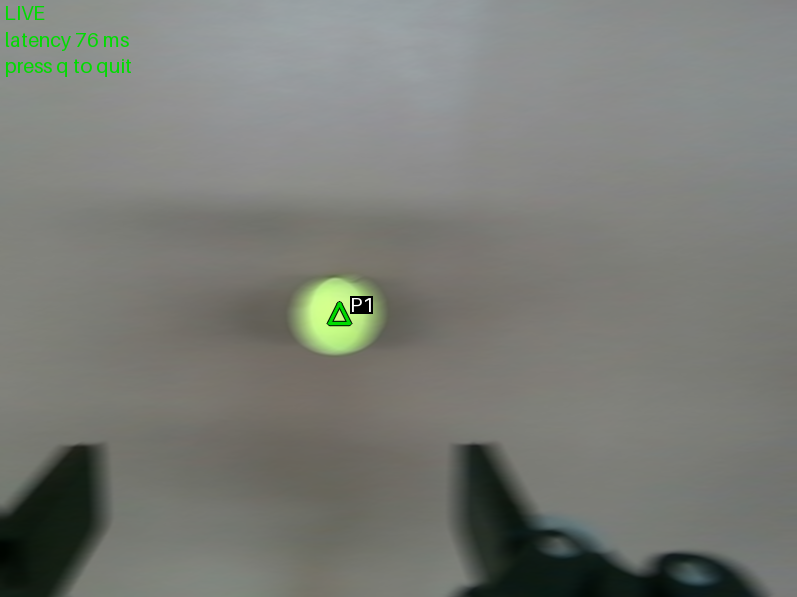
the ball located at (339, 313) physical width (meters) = 0.062
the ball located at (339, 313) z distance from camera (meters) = 0.473
